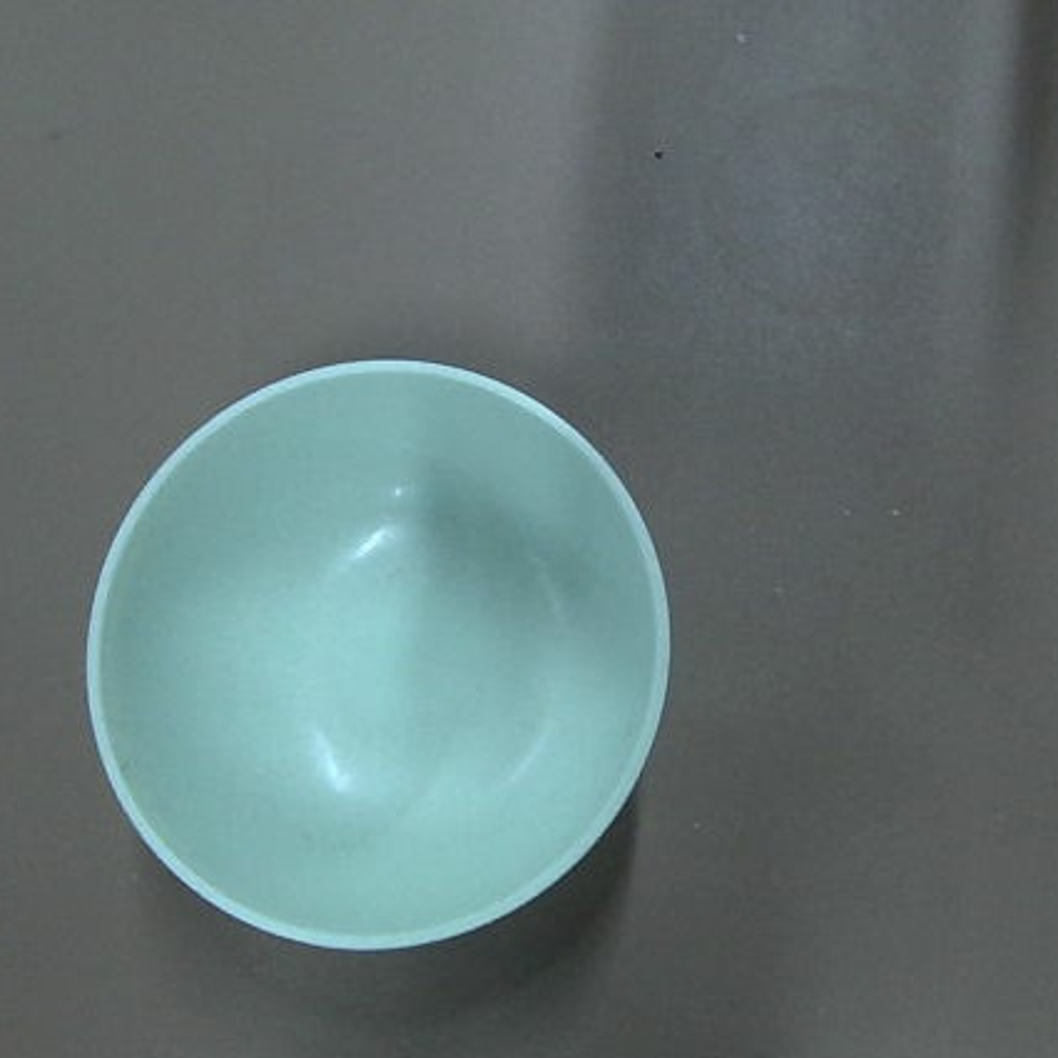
Query: Let's figure out how wide the bowl is. Measure in centimetres.
Result: 13.3
Query: How far off is the bowl from whoever took this picture (centimetres)?
Result: 31.4
